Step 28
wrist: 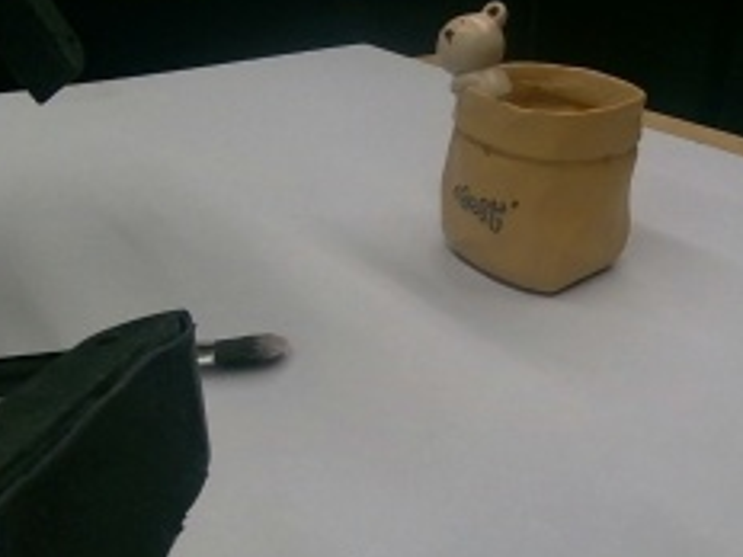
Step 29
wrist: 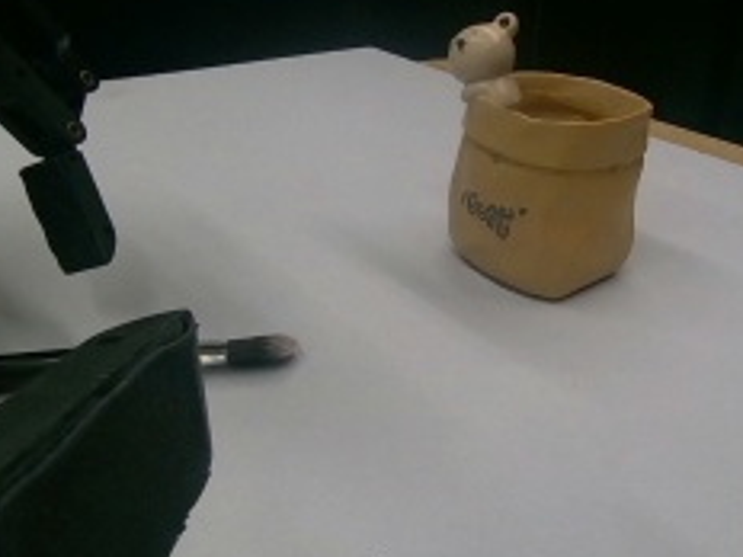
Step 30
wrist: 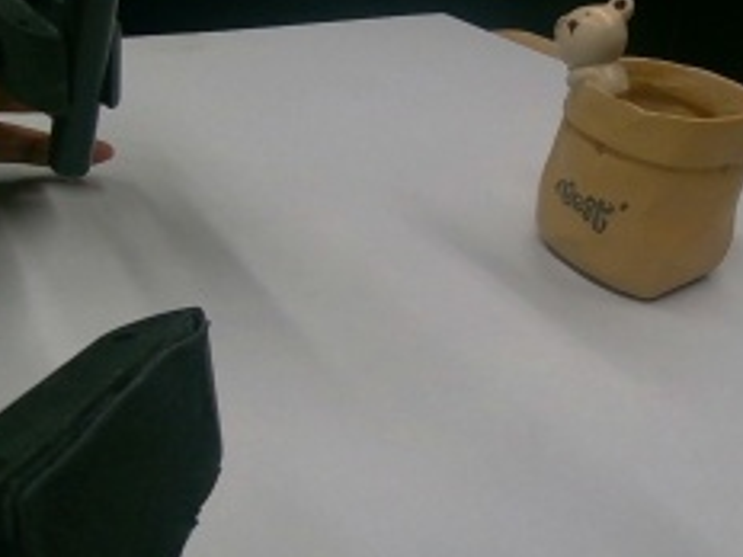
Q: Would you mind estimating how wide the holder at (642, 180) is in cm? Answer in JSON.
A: {"value_cm": 7.5}
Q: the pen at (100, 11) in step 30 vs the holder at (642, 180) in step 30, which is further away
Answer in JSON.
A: {"value": "holder"}
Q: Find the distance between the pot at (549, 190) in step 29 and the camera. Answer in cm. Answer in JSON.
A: {"value_cm": 27.3}
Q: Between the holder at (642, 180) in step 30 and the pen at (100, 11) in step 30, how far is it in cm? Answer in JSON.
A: {"value_cm": 18.1}
